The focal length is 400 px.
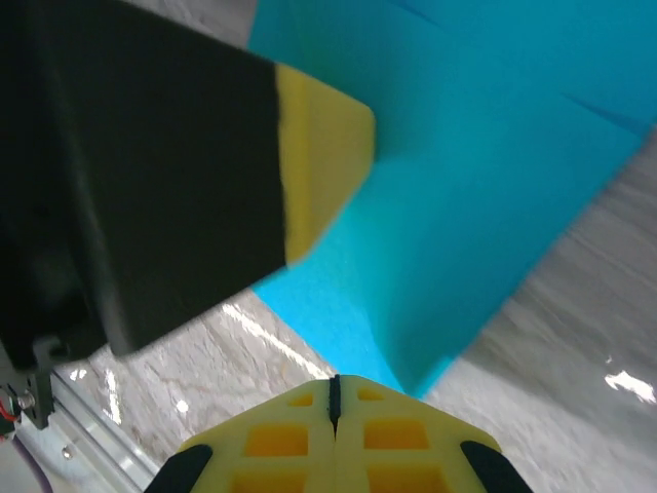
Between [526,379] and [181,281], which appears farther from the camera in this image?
[526,379]

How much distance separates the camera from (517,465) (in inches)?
4.09

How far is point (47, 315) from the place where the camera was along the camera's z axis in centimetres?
7.1

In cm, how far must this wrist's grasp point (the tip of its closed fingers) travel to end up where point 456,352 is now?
3.5

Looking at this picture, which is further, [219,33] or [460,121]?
[219,33]

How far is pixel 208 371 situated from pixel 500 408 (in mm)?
119

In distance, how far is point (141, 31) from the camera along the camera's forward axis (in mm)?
52

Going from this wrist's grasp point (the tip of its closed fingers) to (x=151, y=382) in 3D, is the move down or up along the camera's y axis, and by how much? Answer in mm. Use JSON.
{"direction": "down", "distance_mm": 34}

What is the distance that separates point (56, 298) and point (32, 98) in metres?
0.035

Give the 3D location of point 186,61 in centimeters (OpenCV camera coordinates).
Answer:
(-2.0, -2.6, 5.5)

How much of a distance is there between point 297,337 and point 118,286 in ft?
0.260

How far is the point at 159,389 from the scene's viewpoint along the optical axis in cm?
20.2

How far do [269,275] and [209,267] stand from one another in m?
0.011

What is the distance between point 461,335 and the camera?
0.102 m

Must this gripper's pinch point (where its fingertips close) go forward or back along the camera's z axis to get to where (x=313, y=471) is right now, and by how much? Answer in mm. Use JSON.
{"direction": "back", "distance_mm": 37}

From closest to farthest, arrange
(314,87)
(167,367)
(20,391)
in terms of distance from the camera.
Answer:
(314,87) < (167,367) < (20,391)

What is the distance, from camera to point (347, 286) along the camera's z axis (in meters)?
0.118

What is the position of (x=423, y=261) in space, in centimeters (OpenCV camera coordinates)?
(2.4, 0.4, 10.2)

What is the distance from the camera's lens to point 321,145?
0.241 feet

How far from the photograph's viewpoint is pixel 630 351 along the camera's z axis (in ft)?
0.270

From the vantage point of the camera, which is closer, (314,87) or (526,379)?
(314,87)

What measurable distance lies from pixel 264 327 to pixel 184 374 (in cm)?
6.7

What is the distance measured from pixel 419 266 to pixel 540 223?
0.030 metres

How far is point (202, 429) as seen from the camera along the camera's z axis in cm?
18.9

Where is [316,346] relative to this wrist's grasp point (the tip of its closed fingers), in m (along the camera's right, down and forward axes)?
(-0.005, -0.003, 0.039)

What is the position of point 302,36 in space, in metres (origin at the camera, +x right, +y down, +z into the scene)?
(-0.007, -0.054, 0.103)

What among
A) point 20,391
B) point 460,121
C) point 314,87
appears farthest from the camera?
point 20,391
